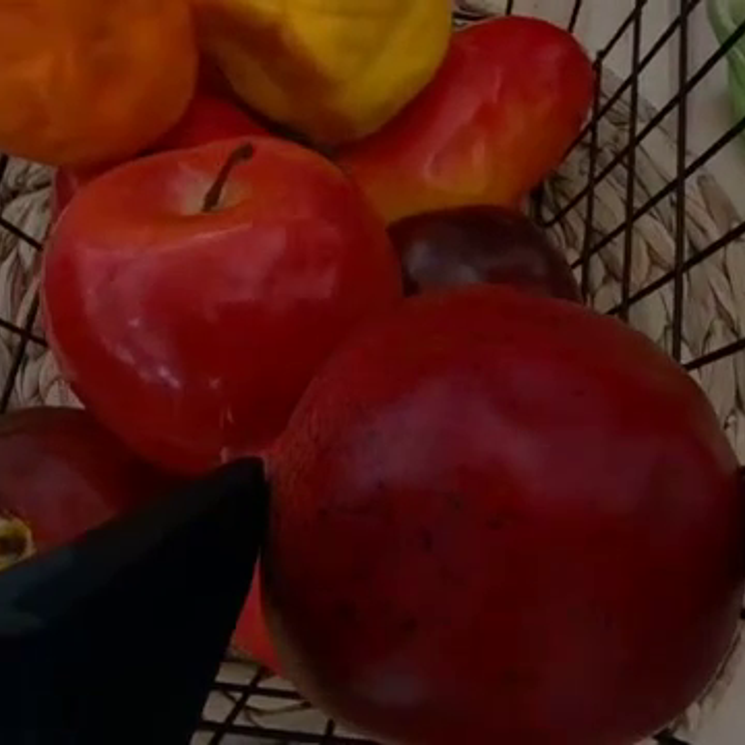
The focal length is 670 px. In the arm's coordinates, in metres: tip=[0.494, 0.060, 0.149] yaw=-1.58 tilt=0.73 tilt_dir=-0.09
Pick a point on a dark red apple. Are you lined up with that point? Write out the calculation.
Dark red apple: at (501, 526)
Going straight down, the gripper lands at: (517, 495)
Offset right in the picture ≈ -0.006 m
Offset up in the picture ≈ -0.008 m
Picture right, in the arm's axes = (cos(yaw), sin(yaw)) = (cos(-1.58), sin(-1.58)) = (-0.009, -1.000)
Picture up, in the arm's axes = (-sin(yaw), cos(yaw)) = (1.000, -0.009)
Move = offset right × picture right + offset up × picture up = -0.006 × (-0.009, -1.000) + (-0.008) × (1.000, -0.009) = (-0.008, 0.006) m
Goal = tip + move = (0.494, 0.060) + (-0.008, 0.006) = (0.486, 0.066) m
Distance to move = √((-0.008)² + 0.006²) = 0.010 m
Lined up (within 0.02 m)? 0.010 < 0.02, so yes
